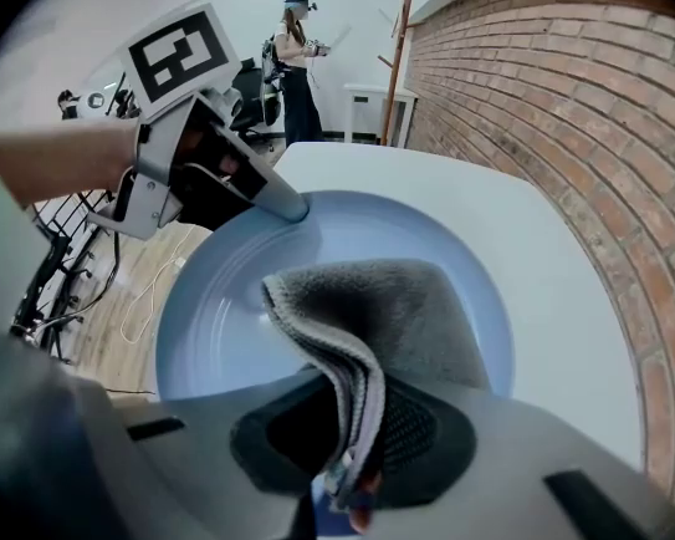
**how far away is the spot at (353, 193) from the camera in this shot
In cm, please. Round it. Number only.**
18

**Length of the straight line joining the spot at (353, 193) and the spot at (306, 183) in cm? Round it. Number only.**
12

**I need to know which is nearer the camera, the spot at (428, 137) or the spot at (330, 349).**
spot at (330, 349)

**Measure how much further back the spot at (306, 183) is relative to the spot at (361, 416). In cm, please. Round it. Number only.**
18

